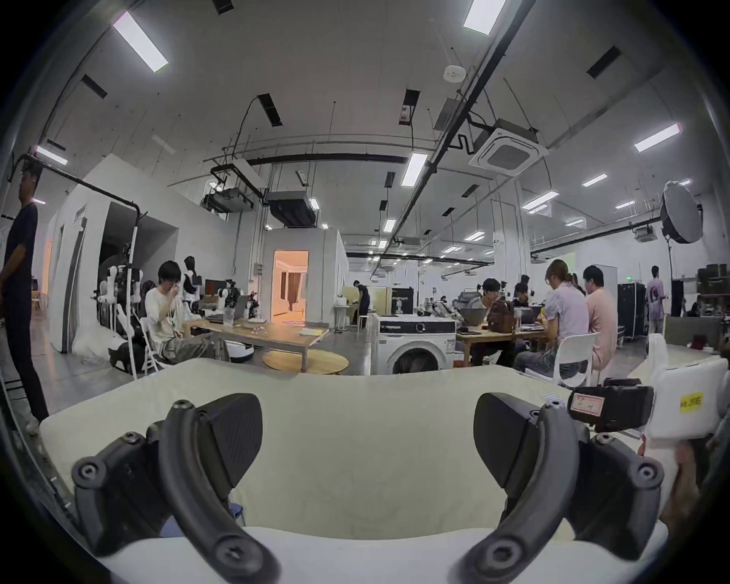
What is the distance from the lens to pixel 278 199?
4738mm

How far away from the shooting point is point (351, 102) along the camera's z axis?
3.567 meters

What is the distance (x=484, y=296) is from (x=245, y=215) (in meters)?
6.322

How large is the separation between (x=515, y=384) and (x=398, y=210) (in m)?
8.981

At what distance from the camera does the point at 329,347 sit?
162.20 inches

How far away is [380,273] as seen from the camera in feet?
28.903

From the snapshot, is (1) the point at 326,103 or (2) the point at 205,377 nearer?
(2) the point at 205,377

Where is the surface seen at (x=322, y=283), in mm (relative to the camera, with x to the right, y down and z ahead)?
(-1265, -289, 6323)

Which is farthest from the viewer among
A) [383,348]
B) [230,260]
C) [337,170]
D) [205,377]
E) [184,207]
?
[337,170]

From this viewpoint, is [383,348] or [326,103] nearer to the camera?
[383,348]

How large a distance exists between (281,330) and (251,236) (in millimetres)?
5249

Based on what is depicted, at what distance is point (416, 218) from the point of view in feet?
30.208

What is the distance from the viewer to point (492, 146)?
2.350 metres

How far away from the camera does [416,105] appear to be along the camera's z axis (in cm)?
355.1

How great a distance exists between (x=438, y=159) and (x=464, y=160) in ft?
9.230

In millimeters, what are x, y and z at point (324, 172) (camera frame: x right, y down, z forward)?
(-1387, -4041, 6499)

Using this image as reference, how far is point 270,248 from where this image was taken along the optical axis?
6.130 meters

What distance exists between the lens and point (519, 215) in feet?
18.307

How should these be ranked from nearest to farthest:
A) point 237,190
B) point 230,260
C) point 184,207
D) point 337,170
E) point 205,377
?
1. point 205,377
2. point 184,207
3. point 237,190
4. point 230,260
5. point 337,170

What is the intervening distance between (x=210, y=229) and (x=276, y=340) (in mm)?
5185

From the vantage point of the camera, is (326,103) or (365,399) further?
(326,103)

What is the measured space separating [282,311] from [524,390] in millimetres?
6618

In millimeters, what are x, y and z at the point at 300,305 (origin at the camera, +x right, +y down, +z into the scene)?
(-2031, 386, 6591)
